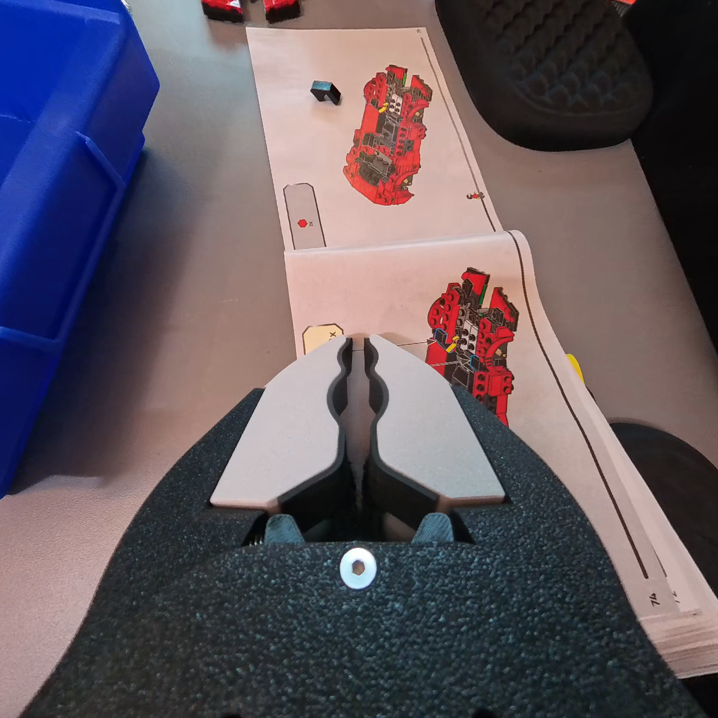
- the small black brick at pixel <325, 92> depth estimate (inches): 7.3
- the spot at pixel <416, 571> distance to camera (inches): 1.9
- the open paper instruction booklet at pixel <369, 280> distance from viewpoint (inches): 6.0
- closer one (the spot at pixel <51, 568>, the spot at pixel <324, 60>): spot at pixel <51, 568>
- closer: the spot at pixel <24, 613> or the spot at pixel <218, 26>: spot at pixel <24, 613>
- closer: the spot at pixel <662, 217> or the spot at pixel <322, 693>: spot at pixel <322, 693>
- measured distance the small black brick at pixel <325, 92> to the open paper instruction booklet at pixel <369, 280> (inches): 5.1
